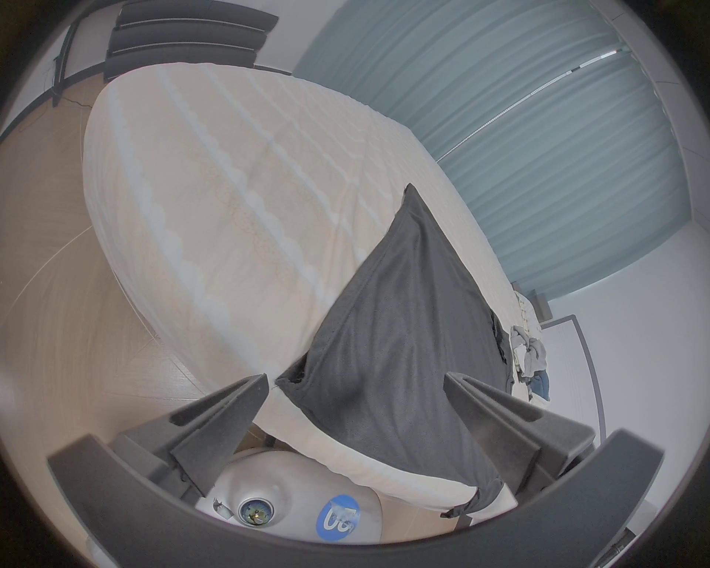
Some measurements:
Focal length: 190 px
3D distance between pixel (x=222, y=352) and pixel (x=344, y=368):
8.7 centimetres
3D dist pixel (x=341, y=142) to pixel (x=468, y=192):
145.5 centimetres
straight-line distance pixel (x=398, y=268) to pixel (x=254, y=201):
17.3 centimetres
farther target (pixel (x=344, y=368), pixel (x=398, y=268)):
pixel (x=398, y=268)
